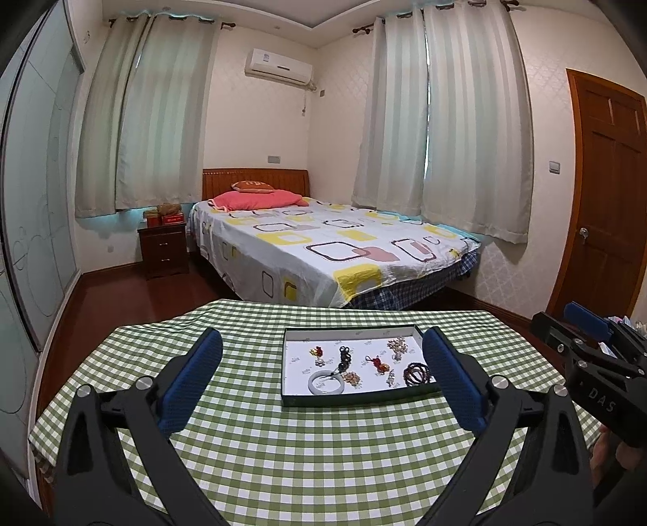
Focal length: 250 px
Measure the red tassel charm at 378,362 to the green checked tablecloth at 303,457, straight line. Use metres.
About 0.27 meters.

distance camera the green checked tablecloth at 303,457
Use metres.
The depth is 0.28 meters.

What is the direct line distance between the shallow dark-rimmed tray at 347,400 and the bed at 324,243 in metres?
They're about 0.83 meters apart.

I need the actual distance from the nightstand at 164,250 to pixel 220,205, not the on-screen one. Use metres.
0.66 meters or so.

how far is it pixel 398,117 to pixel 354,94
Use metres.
I'd say 0.79 meters.

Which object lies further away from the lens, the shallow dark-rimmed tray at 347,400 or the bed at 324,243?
I'd go with the bed.

